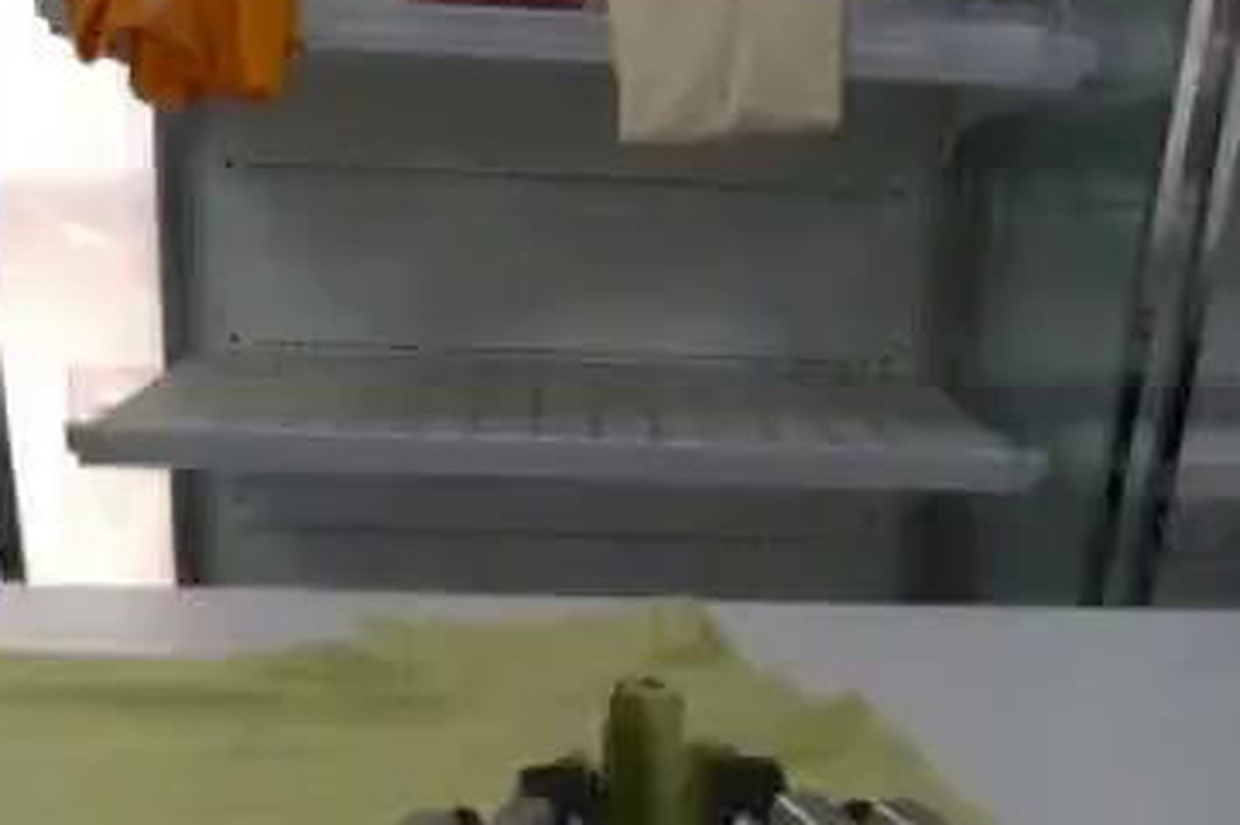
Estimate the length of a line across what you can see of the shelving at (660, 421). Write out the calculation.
Real size ~ 85.9 cm
Opposite edges: (108, 407), (985, 430)
Size in the image = sqrt((985 - 108)**2 + (430 - 407)**2) = 877 px
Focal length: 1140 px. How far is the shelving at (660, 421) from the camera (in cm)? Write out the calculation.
Depth = focal length * real size / size in the image = 1140 * 85.9 / 877 = 111.7 cm
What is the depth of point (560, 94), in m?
1.29
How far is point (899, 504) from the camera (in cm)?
142.5
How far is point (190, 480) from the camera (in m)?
1.41
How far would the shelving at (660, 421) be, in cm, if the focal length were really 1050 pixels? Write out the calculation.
Depth = focal length * real size / size in the image = 1050 * 85.9 / 877 = 102.8 cm
